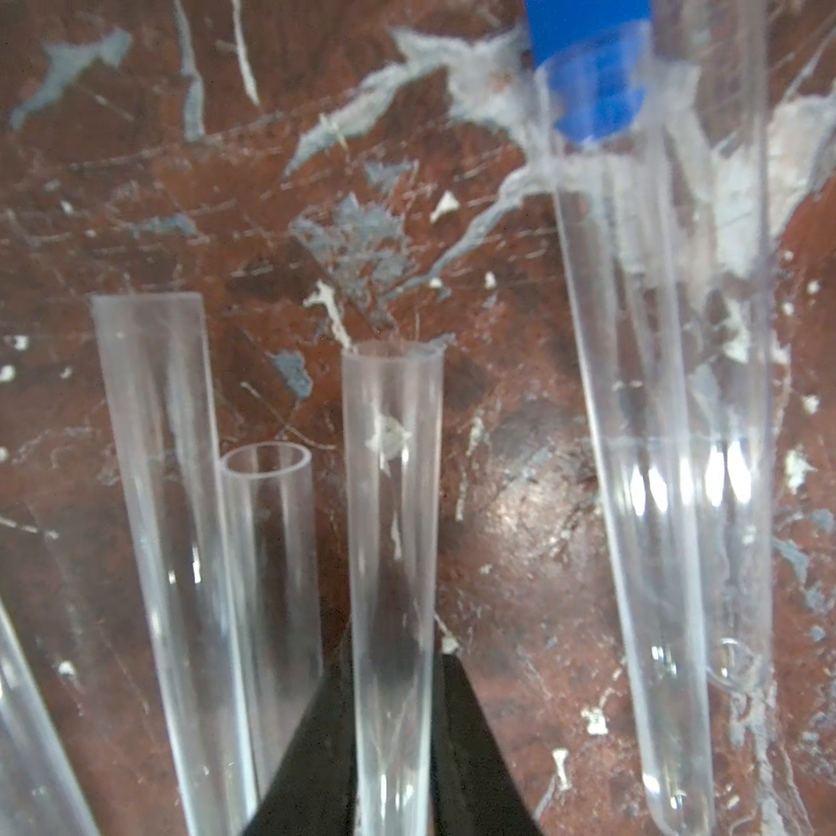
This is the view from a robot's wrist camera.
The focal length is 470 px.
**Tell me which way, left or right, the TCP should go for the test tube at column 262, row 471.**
left

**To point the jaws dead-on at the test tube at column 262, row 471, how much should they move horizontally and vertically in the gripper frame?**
left by 2.4 cm and up by 4.0 cm

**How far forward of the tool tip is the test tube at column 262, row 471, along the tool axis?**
1.1 cm

